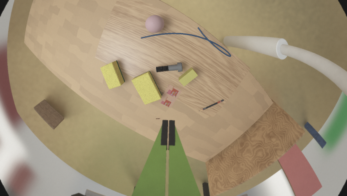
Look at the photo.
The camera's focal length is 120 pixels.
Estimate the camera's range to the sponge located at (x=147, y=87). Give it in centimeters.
around 40.1 cm
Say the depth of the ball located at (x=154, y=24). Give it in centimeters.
around 28.1 cm
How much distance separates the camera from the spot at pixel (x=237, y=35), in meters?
around 0.829 m
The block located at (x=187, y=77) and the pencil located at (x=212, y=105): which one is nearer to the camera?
the block
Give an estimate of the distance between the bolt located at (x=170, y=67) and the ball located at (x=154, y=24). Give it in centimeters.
around 14.7 cm
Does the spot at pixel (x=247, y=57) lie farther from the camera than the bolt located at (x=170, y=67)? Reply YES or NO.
YES
